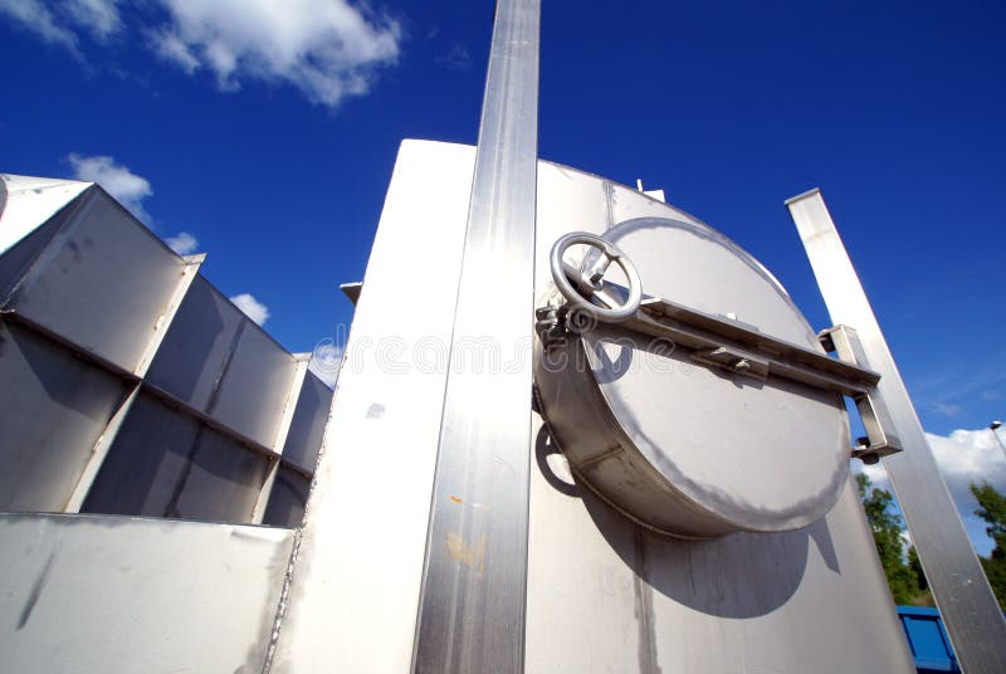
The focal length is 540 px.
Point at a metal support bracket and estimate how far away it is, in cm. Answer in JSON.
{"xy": [864, 400], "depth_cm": 125.3}
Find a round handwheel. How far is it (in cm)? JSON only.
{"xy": [594, 278], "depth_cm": 92.5}
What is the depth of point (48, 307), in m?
1.595
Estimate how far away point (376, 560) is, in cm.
82.9
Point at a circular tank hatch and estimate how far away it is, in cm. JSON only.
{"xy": [690, 404], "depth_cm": 102.6}
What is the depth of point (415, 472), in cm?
91.0
